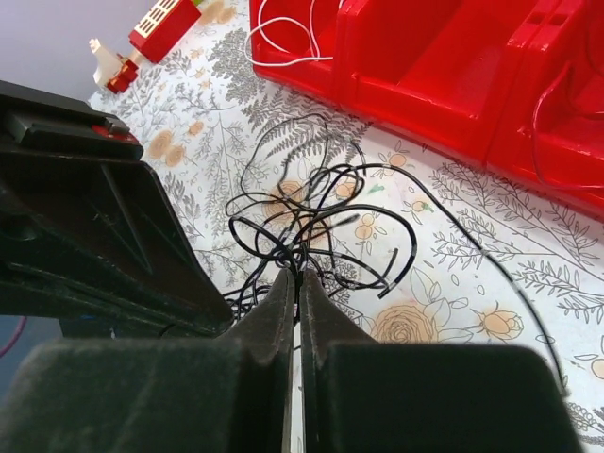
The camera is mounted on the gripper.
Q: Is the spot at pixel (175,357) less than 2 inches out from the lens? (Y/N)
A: Y
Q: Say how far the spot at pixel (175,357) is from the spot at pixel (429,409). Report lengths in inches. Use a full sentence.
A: Between the spot at pixel (175,357) and the spot at pixel (429,409), the distance is 0.9 inches.
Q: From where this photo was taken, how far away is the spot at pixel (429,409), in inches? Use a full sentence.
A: The distance between the lens and the spot at pixel (429,409) is 1.2 inches.
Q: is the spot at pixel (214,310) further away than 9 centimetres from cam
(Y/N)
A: Y
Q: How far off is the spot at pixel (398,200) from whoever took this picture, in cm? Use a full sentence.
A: The spot at pixel (398,200) appears at a camera distance of 26.4 centimetres.
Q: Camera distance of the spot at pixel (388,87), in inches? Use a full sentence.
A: In camera coordinates, the spot at pixel (388,87) has a depth of 9.8 inches.
